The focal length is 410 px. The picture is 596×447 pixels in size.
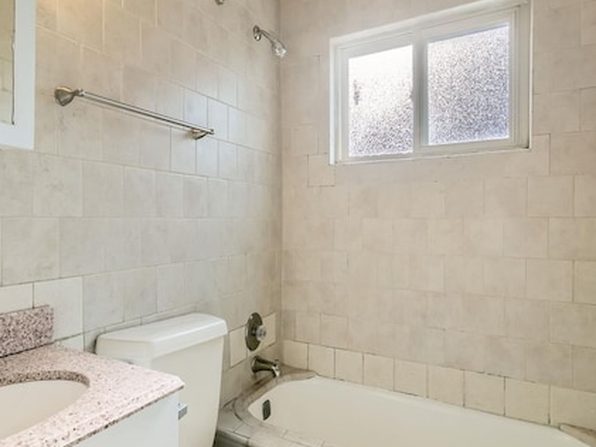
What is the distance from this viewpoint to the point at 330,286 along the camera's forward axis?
2303mm

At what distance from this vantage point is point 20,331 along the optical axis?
3.30 feet

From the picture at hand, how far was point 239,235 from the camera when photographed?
6.58ft

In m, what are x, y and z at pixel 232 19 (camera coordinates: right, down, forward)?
(-0.33, -1.00, 1.95)

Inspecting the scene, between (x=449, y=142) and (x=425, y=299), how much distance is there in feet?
2.60

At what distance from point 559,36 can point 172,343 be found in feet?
6.58

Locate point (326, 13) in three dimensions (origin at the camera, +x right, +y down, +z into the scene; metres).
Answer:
(0.14, -1.17, 2.29)

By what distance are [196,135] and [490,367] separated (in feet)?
5.57

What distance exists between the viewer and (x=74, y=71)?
1172mm

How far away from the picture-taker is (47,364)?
3.05ft

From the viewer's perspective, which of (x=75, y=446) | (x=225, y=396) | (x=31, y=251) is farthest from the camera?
(x=225, y=396)

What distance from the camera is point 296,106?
2.38 meters

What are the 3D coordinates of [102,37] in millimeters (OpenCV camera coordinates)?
(-651, -617, 1266)

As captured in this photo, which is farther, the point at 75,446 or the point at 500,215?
the point at 500,215

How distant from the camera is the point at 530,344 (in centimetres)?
195

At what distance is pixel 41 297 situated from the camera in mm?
1079

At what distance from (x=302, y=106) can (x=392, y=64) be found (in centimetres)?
53

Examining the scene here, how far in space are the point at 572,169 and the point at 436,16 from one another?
96cm

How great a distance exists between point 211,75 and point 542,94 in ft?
4.73

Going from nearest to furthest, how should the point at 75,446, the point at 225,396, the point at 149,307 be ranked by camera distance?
the point at 75,446 < the point at 149,307 < the point at 225,396

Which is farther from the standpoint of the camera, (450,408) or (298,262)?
(298,262)

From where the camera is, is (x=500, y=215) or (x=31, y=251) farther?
(x=500, y=215)

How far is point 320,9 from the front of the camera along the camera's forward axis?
2.30 m
